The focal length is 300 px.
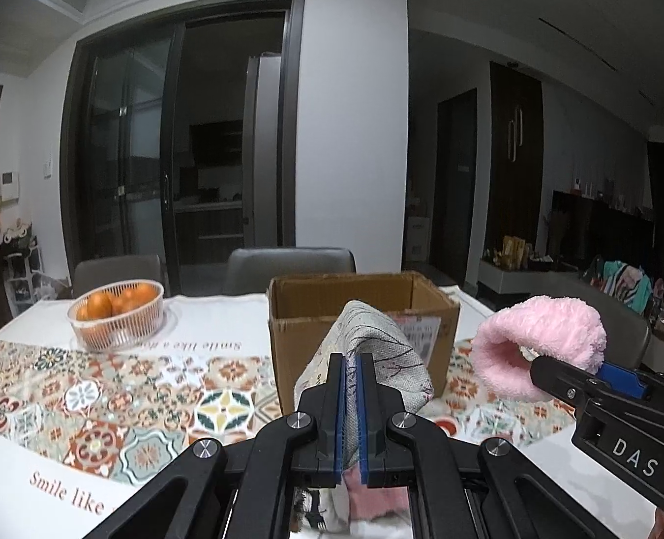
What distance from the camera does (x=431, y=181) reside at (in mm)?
3604

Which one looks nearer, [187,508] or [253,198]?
[187,508]

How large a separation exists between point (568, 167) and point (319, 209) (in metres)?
2.775

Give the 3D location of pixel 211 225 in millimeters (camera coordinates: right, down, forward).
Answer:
(-1405, -517, 3304)

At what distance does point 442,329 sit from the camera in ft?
1.153

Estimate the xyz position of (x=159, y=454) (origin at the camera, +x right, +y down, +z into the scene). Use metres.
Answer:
(-0.218, 0.222, 0.276)

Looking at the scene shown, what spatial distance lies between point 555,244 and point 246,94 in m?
2.856

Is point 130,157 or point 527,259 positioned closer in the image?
point 130,157

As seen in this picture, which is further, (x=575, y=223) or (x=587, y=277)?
(x=575, y=223)

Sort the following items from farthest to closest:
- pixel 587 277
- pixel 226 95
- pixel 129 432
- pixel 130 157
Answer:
pixel 226 95 > pixel 130 157 > pixel 587 277 > pixel 129 432

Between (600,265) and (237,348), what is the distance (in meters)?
1.561

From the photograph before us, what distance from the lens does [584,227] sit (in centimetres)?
237.2

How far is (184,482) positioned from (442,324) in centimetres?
34.4

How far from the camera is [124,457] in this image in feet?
0.839

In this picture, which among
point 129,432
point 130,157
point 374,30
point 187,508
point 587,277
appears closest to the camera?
point 187,508

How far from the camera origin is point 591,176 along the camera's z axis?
2370 mm

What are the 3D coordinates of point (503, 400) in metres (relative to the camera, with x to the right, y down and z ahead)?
(0.258, 0.196, 0.372)

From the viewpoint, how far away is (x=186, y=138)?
3.164 m

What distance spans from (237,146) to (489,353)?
367.5cm

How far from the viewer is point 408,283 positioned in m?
0.482

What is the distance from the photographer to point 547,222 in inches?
93.35

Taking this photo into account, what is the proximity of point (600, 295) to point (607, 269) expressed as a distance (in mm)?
917

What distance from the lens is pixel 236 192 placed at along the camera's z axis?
11.508 ft
